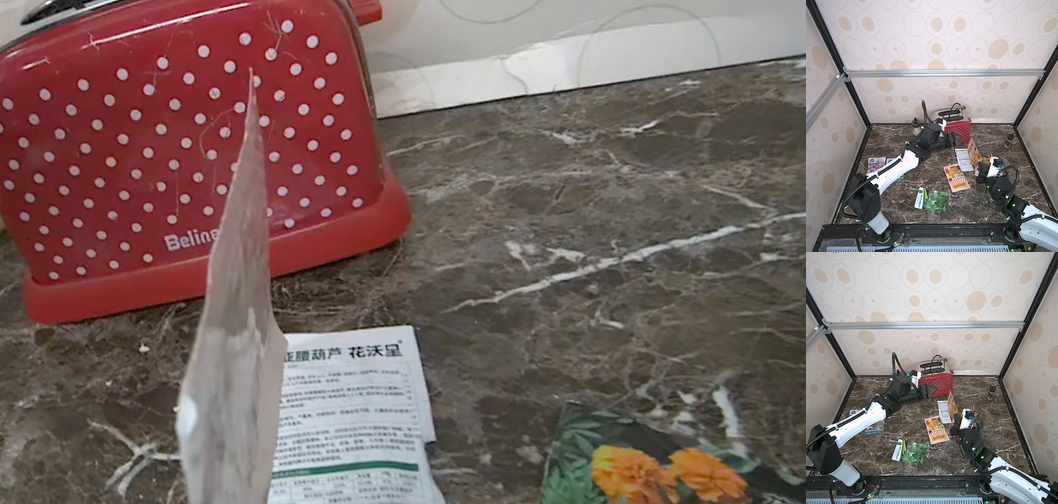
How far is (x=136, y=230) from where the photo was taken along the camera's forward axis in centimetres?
38.2

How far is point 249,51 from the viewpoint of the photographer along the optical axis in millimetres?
342

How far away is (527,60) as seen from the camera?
0.62 m

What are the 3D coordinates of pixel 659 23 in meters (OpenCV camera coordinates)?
(0.200, -0.181, 0.613)

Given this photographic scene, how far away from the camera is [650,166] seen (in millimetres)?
500

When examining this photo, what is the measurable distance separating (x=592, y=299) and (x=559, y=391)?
6.7cm

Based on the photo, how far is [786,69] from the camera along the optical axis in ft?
1.87

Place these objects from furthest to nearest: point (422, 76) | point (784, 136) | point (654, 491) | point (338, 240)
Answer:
1. point (422, 76)
2. point (784, 136)
3. point (338, 240)
4. point (654, 491)

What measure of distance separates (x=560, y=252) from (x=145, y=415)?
268mm

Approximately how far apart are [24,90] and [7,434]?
0.20 meters

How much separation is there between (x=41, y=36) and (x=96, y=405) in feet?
0.69

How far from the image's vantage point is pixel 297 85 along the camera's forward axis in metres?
0.36

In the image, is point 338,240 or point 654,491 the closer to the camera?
point 654,491

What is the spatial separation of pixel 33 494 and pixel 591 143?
0.43m

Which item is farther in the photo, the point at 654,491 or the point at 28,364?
the point at 28,364

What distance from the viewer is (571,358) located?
38.4cm

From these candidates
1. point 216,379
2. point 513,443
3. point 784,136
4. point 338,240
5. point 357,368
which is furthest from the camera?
point 784,136

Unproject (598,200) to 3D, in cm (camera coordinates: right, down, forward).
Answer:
(11.7, -3.4, 47.8)

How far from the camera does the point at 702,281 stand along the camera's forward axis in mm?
419

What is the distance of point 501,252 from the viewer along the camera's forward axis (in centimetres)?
44.9

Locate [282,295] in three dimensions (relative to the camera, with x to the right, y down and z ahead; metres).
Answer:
(-0.081, 0.027, 0.432)

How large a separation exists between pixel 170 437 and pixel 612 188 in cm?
32.2

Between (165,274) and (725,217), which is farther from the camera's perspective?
(725,217)
